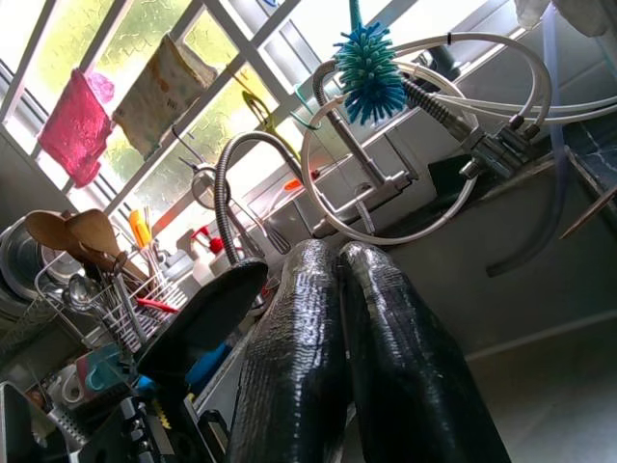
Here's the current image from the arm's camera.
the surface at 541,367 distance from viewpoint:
486 millimetres
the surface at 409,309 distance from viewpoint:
66 millimetres
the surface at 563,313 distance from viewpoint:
499 millimetres
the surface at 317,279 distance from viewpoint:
76 millimetres
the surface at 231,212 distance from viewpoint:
705 millimetres
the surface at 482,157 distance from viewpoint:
339 millimetres
